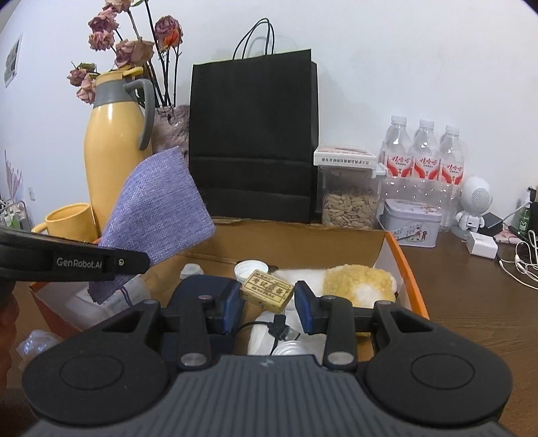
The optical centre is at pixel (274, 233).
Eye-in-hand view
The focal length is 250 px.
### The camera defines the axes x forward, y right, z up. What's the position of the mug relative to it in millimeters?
(317, -320, 4)

